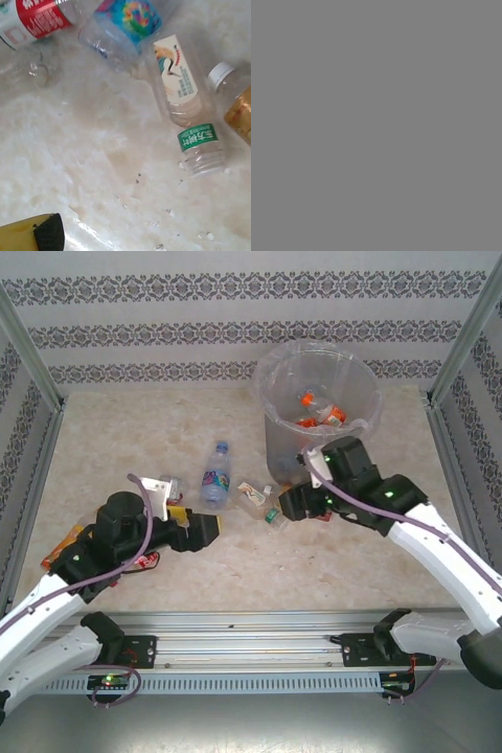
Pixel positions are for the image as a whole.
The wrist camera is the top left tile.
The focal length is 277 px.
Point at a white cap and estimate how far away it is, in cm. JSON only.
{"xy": [221, 74], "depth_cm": 28.6}
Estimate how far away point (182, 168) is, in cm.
31.8
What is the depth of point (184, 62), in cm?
28.4
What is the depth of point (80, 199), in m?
0.335
